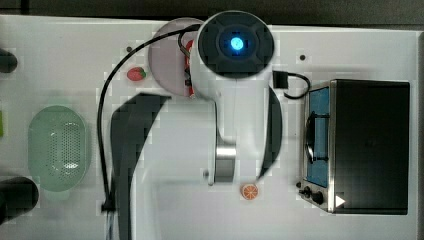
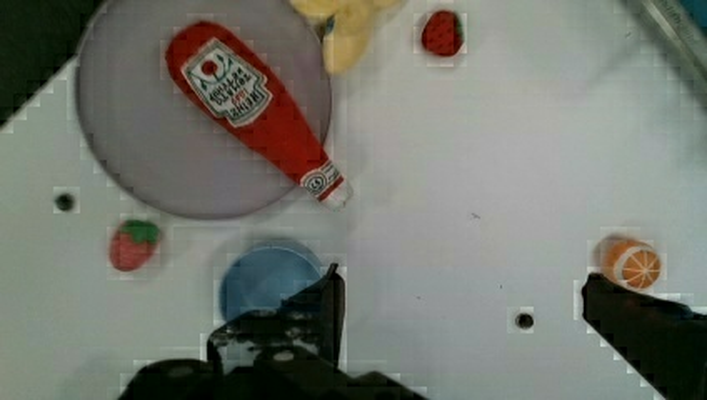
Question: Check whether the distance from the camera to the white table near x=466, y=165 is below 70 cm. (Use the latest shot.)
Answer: Yes

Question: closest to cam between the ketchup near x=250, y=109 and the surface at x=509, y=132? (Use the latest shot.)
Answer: It looks like the ketchup near x=250, y=109 is nearer.

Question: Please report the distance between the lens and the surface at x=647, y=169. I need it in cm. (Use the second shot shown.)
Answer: About 53.1 cm from the camera.

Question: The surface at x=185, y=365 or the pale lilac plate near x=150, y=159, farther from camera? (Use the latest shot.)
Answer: Looks like the pale lilac plate near x=150, y=159.

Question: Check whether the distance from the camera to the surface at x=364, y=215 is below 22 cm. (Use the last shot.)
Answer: No

